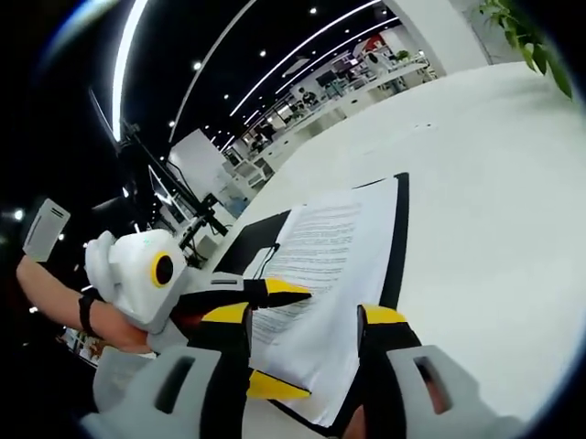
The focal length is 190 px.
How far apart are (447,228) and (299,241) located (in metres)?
0.204

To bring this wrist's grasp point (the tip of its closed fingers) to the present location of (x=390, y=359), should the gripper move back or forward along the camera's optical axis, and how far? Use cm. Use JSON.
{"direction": "back", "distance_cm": 7.2}

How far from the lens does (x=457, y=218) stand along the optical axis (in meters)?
0.143

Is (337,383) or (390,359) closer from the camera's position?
(390,359)

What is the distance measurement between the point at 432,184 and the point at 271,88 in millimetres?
6200

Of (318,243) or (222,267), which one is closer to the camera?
(318,243)

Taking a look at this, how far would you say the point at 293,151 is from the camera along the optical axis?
8.438 ft

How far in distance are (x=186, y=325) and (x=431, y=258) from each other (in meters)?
0.226

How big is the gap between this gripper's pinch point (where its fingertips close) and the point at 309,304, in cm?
6.4

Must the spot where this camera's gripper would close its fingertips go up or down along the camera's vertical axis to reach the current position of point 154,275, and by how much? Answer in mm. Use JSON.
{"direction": "up", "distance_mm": 26}

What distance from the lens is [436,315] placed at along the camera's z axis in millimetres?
103

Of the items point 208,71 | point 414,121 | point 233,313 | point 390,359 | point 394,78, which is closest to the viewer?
point 390,359

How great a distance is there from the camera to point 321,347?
138mm

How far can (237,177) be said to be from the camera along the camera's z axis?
348.7 centimetres

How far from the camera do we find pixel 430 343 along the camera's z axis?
92mm

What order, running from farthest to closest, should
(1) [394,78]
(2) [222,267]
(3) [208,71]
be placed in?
(3) [208,71] → (1) [394,78] → (2) [222,267]

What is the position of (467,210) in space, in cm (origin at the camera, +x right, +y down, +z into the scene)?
(16.4, -1.3, 13.8)

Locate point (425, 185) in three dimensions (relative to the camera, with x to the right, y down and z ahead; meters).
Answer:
(0.157, -0.049, 0.204)

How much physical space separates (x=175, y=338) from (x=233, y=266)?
318mm

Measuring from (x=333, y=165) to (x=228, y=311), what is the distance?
441 mm

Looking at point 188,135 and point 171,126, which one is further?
point 188,135

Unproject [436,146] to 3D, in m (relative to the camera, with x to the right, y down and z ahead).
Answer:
(0.219, -0.125, 0.238)

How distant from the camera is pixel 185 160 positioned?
12.308 ft

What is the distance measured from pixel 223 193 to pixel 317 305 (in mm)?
4339

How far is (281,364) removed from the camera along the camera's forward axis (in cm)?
14.4

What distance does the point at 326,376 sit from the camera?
0.113 metres

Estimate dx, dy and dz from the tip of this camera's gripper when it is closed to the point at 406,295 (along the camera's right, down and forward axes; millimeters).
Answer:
(82, -3, 8)
